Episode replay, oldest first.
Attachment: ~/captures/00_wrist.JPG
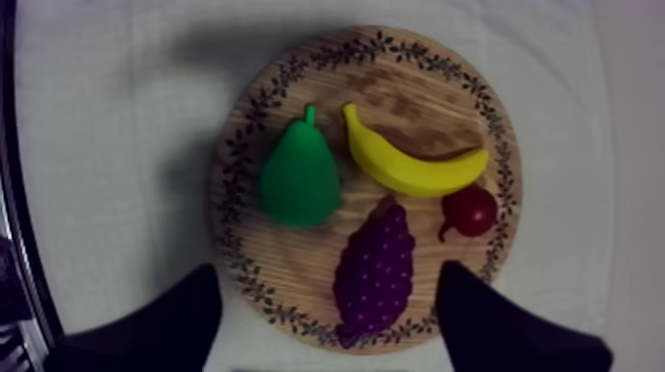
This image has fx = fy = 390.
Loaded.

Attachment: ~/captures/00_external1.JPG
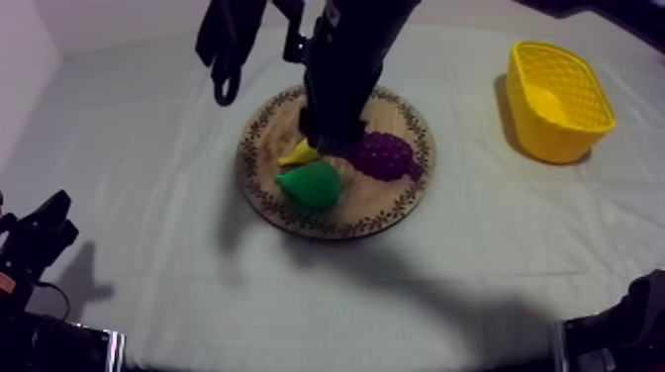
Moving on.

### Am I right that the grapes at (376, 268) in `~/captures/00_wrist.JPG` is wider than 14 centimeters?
no

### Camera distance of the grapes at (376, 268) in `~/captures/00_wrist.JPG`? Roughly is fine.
30 centimeters

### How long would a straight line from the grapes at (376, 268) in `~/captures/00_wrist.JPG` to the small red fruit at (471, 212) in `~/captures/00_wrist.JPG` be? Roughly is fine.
10 centimeters

